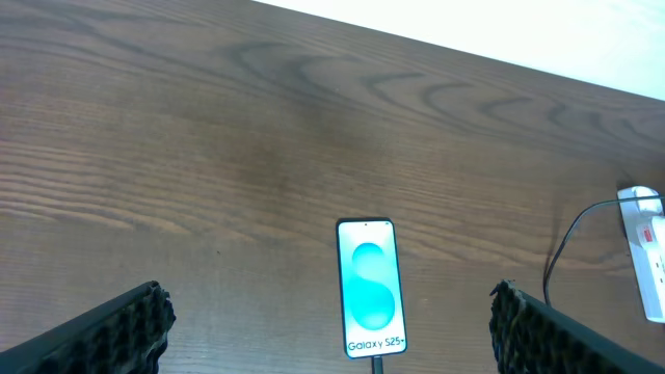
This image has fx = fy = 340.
> how far r the fingers from the phone
13.0 inches
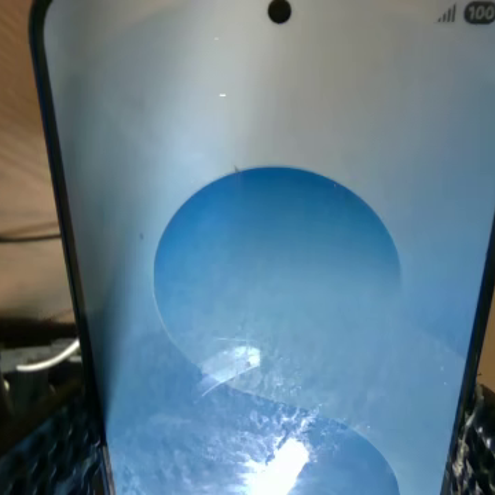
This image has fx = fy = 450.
> how far r the fingers from the phone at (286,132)
2.3 inches
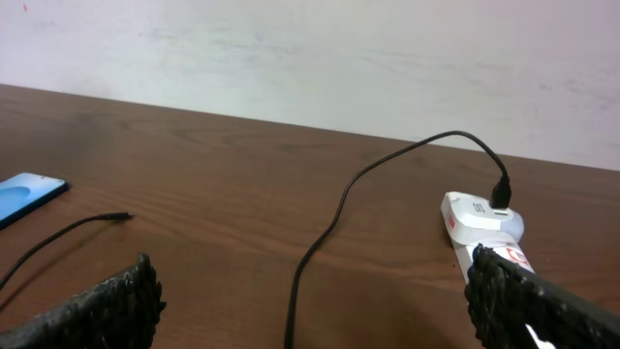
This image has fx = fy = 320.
> how far r the fingers from the phone
17.4 inches
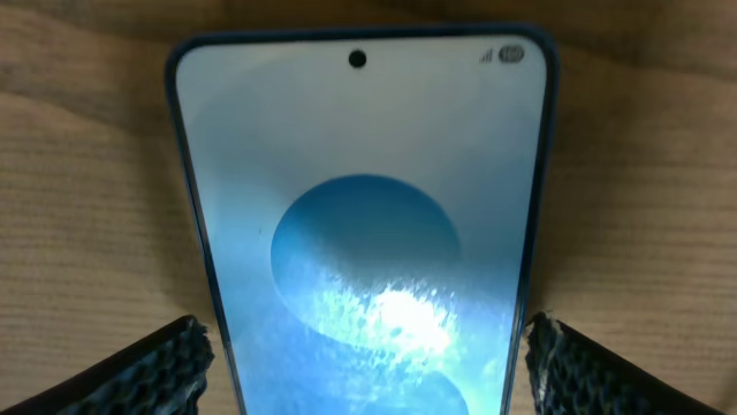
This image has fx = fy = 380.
> how far r the fingers from the phone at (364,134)
2.1 inches
